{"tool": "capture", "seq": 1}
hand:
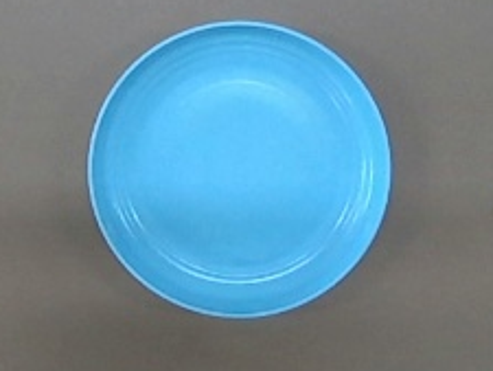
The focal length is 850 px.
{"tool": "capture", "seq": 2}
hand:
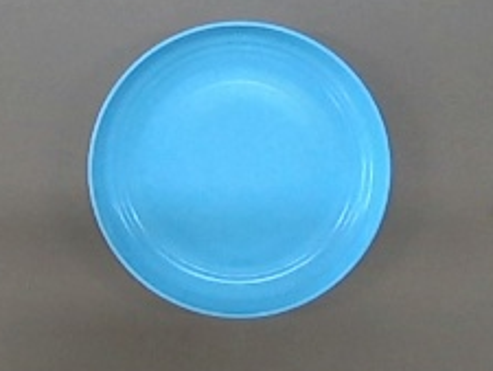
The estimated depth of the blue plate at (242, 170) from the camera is 57.5 centimeters.
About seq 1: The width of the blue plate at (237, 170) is 19.7 centimeters.
